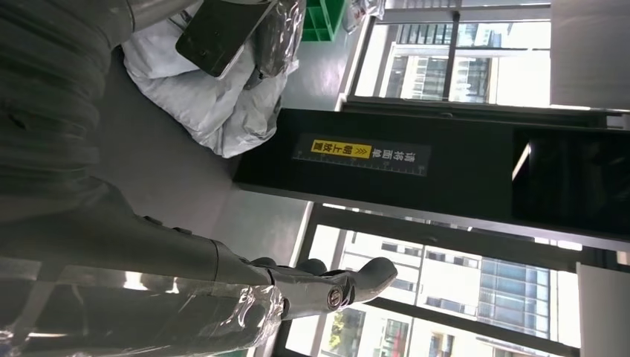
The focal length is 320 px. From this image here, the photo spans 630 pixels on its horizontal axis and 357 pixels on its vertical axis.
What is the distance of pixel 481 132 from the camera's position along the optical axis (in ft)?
1.45

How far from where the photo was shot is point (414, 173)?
446 millimetres

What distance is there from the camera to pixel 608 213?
1.200 ft

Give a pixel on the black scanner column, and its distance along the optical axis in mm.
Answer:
(416, 179), 442 mm

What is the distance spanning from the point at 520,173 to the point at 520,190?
2.4cm

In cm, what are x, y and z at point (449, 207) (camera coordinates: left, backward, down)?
(-17.7, -41.9, 3.3)

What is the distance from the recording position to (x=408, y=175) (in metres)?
0.45

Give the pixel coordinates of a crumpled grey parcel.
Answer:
(209, 97)

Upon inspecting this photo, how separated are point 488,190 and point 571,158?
0.11m

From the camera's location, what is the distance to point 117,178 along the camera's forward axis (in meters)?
0.33

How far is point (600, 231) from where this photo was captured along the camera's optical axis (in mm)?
362

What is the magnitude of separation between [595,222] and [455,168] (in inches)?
6.43

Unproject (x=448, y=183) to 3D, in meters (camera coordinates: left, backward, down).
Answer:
(-0.180, -0.429, 0.001)

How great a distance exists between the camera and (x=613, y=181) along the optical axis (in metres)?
0.38

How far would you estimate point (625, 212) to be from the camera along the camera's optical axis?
0.36m
